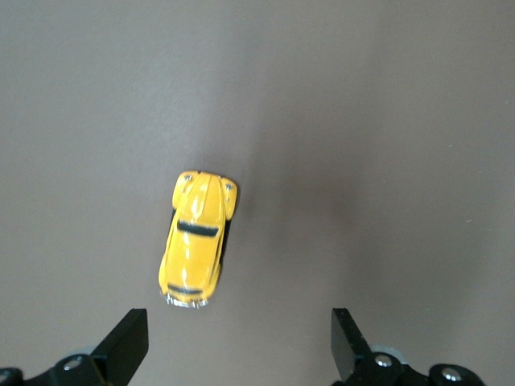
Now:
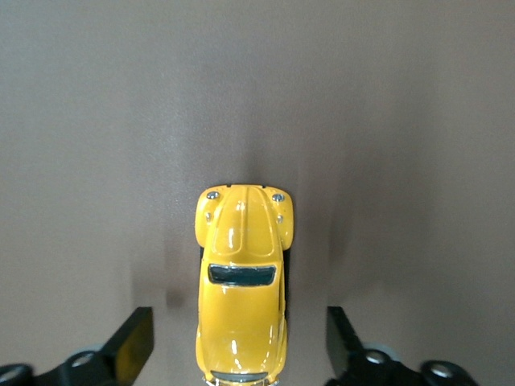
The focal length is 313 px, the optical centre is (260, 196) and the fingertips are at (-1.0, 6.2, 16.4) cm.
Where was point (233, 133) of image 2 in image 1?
[208, 138]
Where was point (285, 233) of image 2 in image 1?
[229, 209]
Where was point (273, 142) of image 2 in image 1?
[233, 149]
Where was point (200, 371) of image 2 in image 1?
[159, 285]
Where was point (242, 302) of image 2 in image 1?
[195, 246]
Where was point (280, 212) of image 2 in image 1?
[228, 196]
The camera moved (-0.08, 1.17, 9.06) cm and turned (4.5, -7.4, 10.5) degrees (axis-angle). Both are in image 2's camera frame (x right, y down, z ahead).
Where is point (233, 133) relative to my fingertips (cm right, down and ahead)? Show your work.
Match in image 1: (208, 138)
Lens distortion: small
Corrected for the turn = (208, 138) rotated by (-4.5, 7.4, -10.5) degrees = (242, 170)
Shift in y = 170 − 133 = 37 px
Pixels from centre = 170 − 196 = -26 px
Depth = (focal length × move down − pixels from centre × move ahead) / shift = (313 × 1.17 − (-26) × 9.06) / 37 = (366.21 − (-235.56)) / 37 = 601.77 / 37 = 16.3 cm
Right of the camera = (x − centre x) × depth / focal length = (233 − 260) × 16.3 / 313 = -1.4 cm
Down from the camera = (y − centre y) × depth / focal length = (133 − 196) × 16.3 / 313 = -3.3 cm
From the fingertips = (right, down, depth) − fingertips = (-1.4, -3.3, 16.3) − (-1.0, 6.2, 16.4) = (-0.4, -9.5, -0.1) cm
Between the fingers? no
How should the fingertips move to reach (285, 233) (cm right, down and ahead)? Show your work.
Match in image 1: (229, 209)
Lens distortion: small
Corrected for the turn = (229, 209) rotated by (-4.5, 7.4, -10.5) degrees = (274, 235)
Shift in x = 274 − 285 = -11 px
Pixels from centre = 274 − 260 = 14 px
Depth = (focal length × move right − pixels from centre × move ahead) / shift = (313 × (-0.08) − 14 × 9.06) / (-11) = (-25.04 − 126.84) / (-11) = -151.88 / (-11) = 13.8 cm
Right of the camera = (x − centre x) × depth / focal length = (285 − 260) × 13.8 / 313 = 1.1 cm
Down from the camera = (y − centre y) × depth / focal length = (233 − 196) × 13.8 / 313 = 1.6 cm
From the fingertips = (right, down, depth) − fingertips = (1.1, 1.6, 13.8) − (-1.0, 6.2, 16.4) = (2.1, -4.6, -2.6) cm
Between the fingers? no
